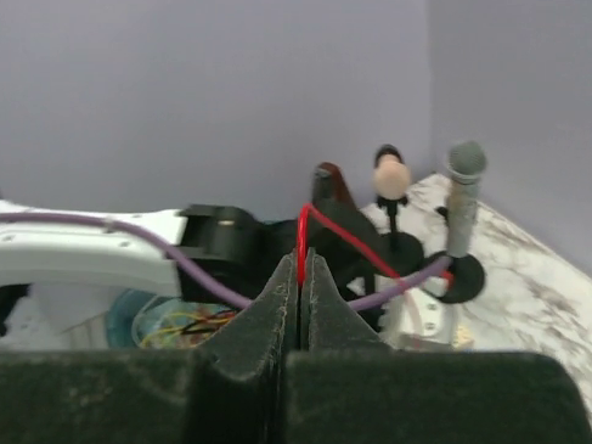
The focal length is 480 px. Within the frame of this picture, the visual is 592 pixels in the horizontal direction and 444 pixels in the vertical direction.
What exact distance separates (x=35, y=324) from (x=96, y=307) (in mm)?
426

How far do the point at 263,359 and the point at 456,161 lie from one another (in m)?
0.549

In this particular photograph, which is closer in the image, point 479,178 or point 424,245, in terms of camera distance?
point 479,178

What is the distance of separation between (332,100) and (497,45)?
0.300 m

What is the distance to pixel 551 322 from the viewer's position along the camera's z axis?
28.78 inches

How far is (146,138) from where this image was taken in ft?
2.522

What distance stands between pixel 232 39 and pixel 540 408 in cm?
77.9

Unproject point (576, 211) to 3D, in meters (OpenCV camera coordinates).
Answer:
(0.461, -0.018, 0.752)

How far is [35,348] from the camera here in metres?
0.506

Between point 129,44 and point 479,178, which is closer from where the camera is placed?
point 479,178

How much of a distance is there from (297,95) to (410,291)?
20.56 inches

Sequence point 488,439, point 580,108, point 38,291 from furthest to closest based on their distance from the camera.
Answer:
point 38,291 → point 580,108 → point 488,439

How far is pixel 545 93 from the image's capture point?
2.309ft

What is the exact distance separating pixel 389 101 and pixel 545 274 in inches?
17.17

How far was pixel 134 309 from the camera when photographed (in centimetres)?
86.0

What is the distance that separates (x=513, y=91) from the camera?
76.3 cm

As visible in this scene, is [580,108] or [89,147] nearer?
[580,108]

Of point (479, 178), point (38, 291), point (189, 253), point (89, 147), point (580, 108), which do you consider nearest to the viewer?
point (189, 253)

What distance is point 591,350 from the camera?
68.4cm

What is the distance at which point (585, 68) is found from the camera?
0.621 m

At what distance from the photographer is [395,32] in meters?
0.862

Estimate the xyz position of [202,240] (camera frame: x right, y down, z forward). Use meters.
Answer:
(-0.077, 0.015, 0.401)

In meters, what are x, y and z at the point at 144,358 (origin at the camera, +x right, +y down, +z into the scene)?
(-0.011, 0.010, 0.036)
